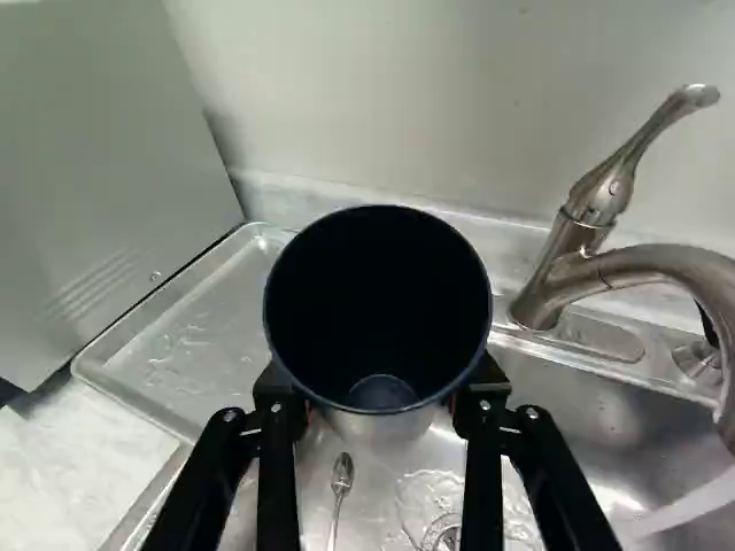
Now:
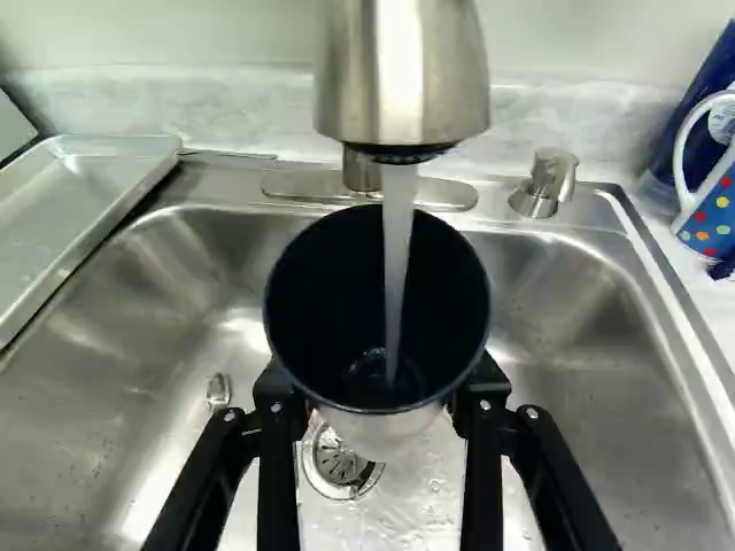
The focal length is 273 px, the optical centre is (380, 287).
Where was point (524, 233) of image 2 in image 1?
[694, 399]
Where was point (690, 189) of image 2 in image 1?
out of view
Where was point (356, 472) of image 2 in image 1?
out of view
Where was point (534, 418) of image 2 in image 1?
on the gripper
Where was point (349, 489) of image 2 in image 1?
out of view
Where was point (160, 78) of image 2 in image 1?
[357, 198]
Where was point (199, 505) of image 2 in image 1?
on the gripper
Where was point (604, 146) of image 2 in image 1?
out of view
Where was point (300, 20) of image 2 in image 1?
[493, 178]
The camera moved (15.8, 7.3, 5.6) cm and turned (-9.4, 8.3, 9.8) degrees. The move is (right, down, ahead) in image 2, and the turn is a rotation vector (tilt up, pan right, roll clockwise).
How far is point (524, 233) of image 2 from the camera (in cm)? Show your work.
Same point in image 1: (694, 399)
Lens distortion: too large to triangulate
Depth by eye ≈ 29.4 cm
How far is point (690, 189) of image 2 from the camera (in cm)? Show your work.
Same point in image 1: out of view, so can't triangulate
Depth by eye ≈ 27.1 cm
